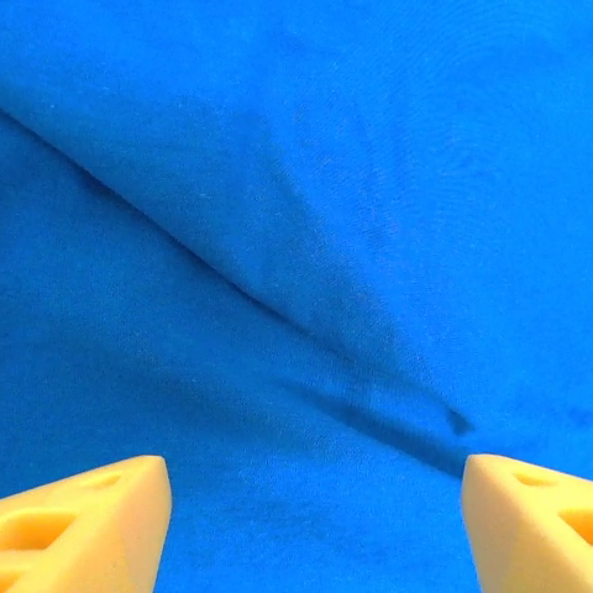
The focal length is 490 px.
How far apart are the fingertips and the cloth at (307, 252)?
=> 0.071 m.
